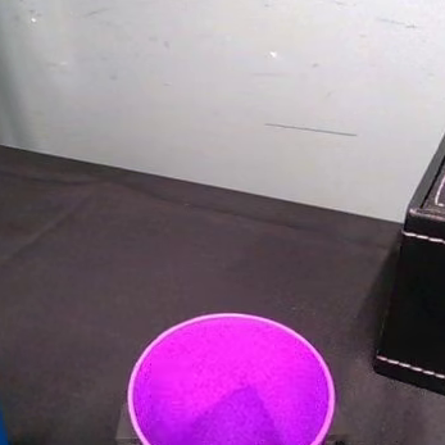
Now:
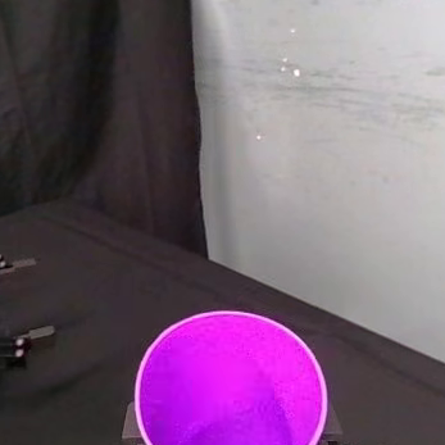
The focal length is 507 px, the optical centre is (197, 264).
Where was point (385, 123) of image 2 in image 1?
out of view
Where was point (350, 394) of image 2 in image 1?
[121, 228]
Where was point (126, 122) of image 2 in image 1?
out of view
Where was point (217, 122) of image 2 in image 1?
out of view
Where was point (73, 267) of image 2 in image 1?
out of view
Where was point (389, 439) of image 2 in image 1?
[158, 257]
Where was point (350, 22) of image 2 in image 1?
out of view
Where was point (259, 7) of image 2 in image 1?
out of view
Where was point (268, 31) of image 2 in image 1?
out of view
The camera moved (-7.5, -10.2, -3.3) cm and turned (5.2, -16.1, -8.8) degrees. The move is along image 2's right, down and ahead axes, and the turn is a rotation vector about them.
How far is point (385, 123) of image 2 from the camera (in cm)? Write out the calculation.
In image 1: out of view, so can't triangulate
Estimated depth: about 67.6 cm
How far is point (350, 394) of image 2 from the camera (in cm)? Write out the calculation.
In image 1: (121, 228)
Lens distortion: small
Without the rotation = (121, 228) rotated by (-5.2, 16.1, 8.8) degrees = (267, 274)
Shift in y = 274 - 394 = -120 px
Pixels from centre = 274 - 264 = 10 px
Depth = (focal length * move down - pixels from centre * move ahead) / shift = (507 * (-10.2) - 10 * (-3.3)) / (-120) = (-5171.4 - (-33)) / (-120) = -5138.4 / (-120) = 42.8 cm
